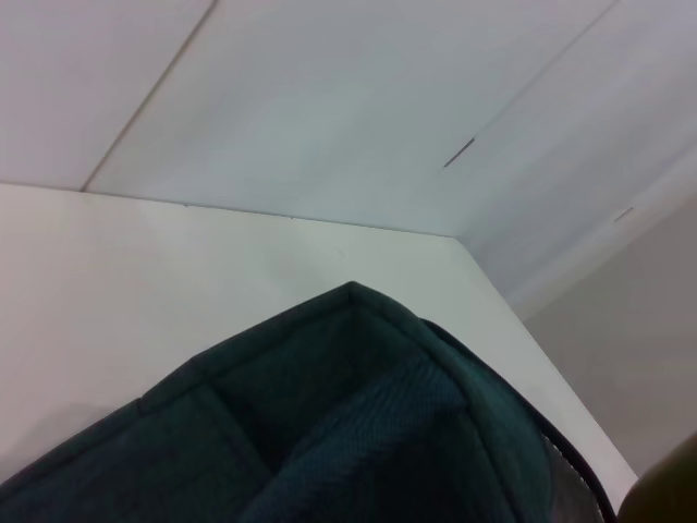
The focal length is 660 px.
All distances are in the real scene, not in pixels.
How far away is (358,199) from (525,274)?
715mm

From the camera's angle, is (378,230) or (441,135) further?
(378,230)

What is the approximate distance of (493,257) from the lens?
109.6 centimetres

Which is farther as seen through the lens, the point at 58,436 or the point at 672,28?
the point at 672,28

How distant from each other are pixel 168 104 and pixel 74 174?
0.078 meters

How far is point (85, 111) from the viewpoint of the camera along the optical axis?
0.395 metres

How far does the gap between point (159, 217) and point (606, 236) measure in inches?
43.91

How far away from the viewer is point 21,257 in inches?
15.08

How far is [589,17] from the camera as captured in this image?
0.600m

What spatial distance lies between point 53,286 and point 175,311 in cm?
8.2

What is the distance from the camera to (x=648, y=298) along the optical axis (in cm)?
154.4

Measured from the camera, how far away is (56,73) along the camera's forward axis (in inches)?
14.23

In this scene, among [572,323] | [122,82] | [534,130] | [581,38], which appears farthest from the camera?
[572,323]

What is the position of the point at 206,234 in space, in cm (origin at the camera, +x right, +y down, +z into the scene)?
(-10.6, -2.3, 52.3)

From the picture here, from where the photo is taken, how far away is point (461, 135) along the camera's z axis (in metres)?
0.669

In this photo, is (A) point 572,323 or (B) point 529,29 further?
(A) point 572,323

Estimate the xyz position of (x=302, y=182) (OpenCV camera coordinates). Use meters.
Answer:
(-0.035, -0.073, 0.589)

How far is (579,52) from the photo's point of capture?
0.647 m

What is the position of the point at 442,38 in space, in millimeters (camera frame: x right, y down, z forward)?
(78, -174, 513)

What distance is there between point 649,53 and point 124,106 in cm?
58.3

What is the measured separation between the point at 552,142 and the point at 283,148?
41.1 centimetres

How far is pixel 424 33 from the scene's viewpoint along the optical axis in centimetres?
49.6

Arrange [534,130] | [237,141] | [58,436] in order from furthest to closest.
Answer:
[534,130] → [237,141] → [58,436]
